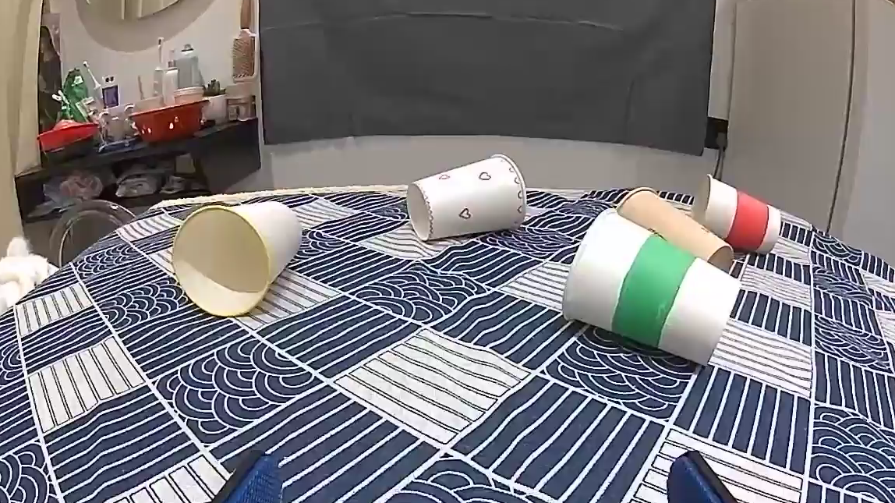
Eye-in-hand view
Which direction, as seen by the camera, would carry the heart-print cup at pixel (x=468, y=197) away from the plain white cup at pixel (x=236, y=266) rather than toward it: left or right? right
Numbering the items starting from the image's left edge, which gets number 1, the grey covered screen or the green-banded cup at pixel (x=653, y=287)? the grey covered screen
Seen from the camera, does reaching the red-banded cup at pixel (x=739, y=213) from its right put the hand between the heart-print cup at pixel (x=468, y=197) and the red-banded cup at pixel (x=739, y=213)? no
Suppose someone stood far beyond both objects, looking straight back toward the camera. Which would be farther from them, the red-banded cup at pixel (x=739, y=213) or the grey covered screen? the red-banded cup
Moving the plain white cup at pixel (x=236, y=266) away from the photo's centre by pushing: which side is the pusher on, right or left? right
